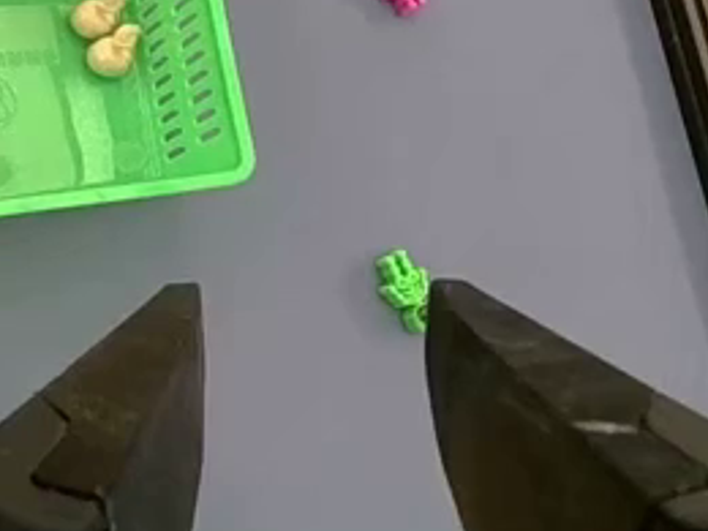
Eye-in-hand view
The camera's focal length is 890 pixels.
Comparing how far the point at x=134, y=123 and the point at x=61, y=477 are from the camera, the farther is the point at x=134, y=123.
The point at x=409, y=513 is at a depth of 36.5 cm.
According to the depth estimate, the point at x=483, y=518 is 9.4 cm from the camera.
